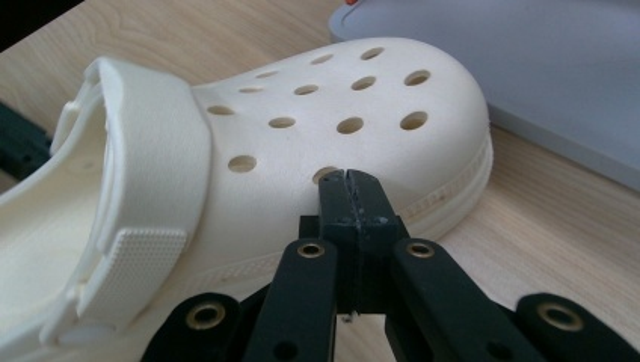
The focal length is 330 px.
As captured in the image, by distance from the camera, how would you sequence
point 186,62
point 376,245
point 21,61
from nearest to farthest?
point 376,245, point 186,62, point 21,61

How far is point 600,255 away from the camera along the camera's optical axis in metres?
0.139

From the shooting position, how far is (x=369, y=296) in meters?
0.080

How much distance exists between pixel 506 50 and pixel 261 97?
5.95 inches

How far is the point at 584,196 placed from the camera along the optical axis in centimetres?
15.2

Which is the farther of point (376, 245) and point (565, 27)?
point (565, 27)

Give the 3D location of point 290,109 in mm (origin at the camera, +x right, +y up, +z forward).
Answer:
(-12, 30, 136)

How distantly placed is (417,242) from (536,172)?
0.123m

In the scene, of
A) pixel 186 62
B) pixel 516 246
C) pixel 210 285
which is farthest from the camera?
pixel 186 62

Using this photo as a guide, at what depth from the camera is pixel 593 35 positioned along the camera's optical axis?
0.613ft

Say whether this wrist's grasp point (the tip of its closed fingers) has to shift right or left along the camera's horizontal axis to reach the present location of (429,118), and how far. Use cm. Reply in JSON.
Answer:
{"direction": "right", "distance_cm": 3.1}

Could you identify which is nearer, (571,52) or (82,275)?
(82,275)

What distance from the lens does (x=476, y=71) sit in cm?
19.1

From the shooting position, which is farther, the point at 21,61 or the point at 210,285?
the point at 21,61

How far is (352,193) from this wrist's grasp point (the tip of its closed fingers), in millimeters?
19

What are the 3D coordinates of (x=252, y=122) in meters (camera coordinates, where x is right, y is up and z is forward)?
(-0.025, 0.022, 0.125)

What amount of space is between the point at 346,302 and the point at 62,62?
0.352 m

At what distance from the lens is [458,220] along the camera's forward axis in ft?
0.510

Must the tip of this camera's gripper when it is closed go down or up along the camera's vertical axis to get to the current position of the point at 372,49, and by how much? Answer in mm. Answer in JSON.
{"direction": "up", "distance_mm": 75}

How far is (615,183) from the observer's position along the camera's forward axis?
0.153 metres

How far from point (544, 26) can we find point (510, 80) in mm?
51

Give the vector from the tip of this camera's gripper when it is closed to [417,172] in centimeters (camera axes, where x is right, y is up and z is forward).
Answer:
(2.5, 0.9, 0.2)

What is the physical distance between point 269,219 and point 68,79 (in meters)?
0.292

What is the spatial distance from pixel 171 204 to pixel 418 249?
62 millimetres

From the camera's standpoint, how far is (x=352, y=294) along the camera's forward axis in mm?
81

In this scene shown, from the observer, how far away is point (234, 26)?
27.4cm

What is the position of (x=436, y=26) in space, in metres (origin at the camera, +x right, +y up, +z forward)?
(0.078, 0.102, 0.216)
